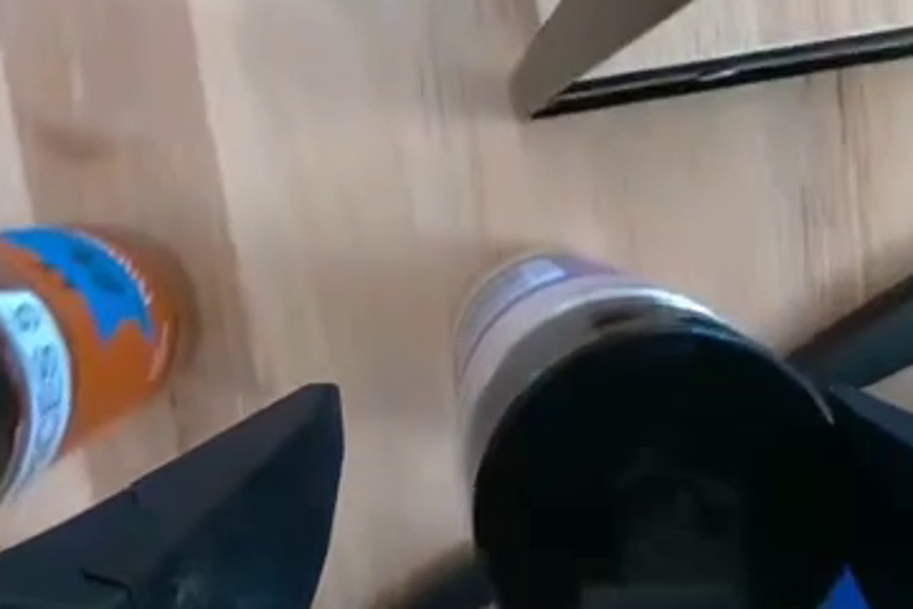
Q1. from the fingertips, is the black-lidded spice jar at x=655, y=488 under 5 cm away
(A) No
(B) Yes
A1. B

